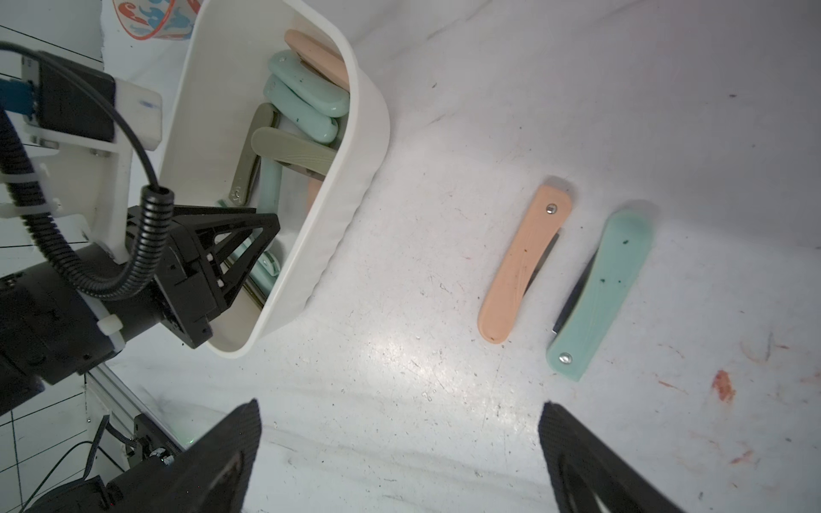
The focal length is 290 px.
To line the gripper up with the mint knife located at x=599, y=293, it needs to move 11.2 centimetres right.
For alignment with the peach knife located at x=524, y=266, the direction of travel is right.
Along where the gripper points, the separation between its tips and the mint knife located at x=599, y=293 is 7.5 centimetres.
